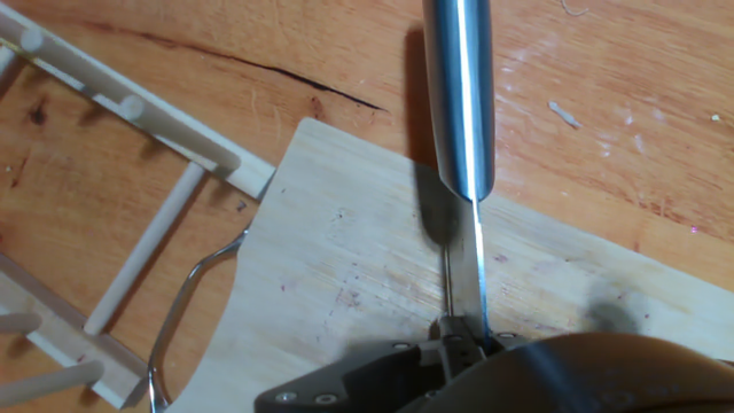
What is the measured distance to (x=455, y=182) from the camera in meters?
0.190

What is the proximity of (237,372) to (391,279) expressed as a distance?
0.087 meters

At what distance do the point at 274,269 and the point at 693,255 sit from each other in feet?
0.689

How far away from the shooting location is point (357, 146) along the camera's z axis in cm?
26.3

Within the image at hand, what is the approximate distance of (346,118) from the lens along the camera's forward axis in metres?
0.285

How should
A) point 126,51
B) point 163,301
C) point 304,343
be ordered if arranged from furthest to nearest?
point 126,51
point 163,301
point 304,343

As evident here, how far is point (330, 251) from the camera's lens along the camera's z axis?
10.12 inches

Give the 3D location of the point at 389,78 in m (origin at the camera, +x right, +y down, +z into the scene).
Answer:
(0.008, -0.072, 0.287)

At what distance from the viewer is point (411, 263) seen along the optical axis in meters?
0.254

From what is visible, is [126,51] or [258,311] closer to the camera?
[258,311]

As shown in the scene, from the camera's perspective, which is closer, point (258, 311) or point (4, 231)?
point (258, 311)

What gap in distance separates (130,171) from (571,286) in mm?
241

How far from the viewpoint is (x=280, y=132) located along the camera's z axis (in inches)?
11.29

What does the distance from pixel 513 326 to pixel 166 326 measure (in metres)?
0.179

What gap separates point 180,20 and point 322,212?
14.6cm

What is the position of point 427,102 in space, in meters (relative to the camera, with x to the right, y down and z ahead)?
(0.029, -0.058, 0.283)

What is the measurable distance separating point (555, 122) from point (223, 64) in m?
0.186

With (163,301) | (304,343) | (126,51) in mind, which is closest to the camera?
(304,343)

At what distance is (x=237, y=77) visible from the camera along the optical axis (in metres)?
0.293

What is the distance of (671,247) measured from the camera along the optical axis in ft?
0.863

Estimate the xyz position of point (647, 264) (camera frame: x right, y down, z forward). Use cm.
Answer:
(12.9, 2.6, 24.7)

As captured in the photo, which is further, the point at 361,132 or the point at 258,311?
the point at 361,132

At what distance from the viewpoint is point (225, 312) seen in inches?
10.11
